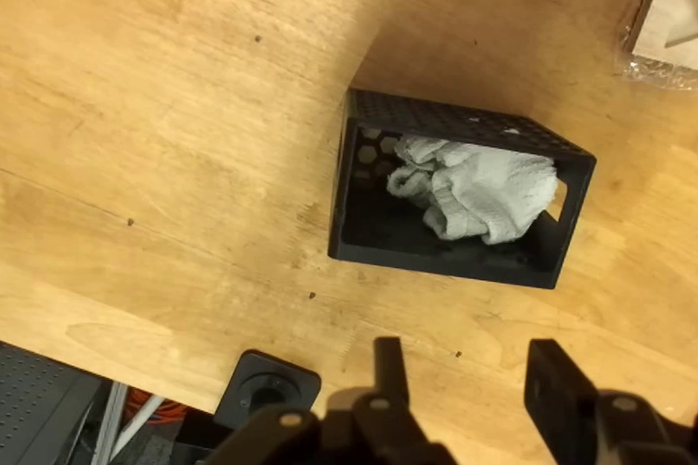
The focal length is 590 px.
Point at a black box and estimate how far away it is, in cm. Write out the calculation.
Pixel: (453, 264)
Opposite edges: (337, 172), (579, 213)
Apparent span = sqrt((579 - 337)^2 + (213 - 172)^2) = 245 px
True span: about 13.6 cm
Depth = focal length * true span / apparent span = 590 * 13.6 / 245 = 32.8 cm
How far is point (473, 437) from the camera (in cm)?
56.4
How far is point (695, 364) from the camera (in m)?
0.534
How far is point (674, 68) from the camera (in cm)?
41.9
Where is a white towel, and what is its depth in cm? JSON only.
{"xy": [487, 189], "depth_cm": 36.4}
